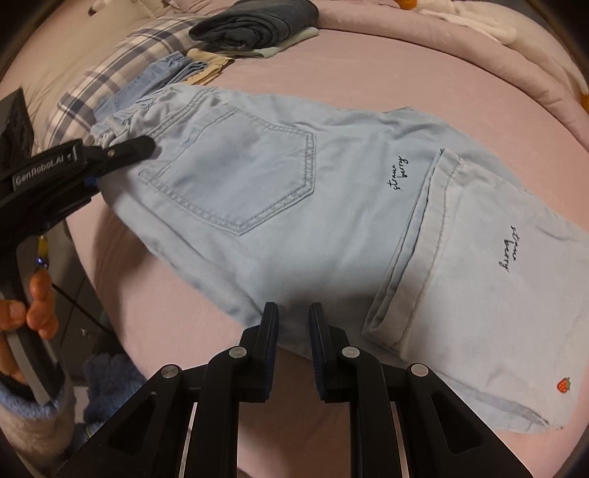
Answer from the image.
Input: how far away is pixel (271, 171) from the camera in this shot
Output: That's 6.2 in.
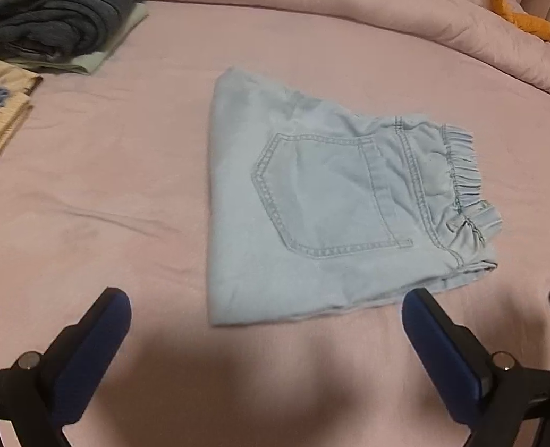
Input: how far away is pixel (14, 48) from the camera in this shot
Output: That's 10.2 in.
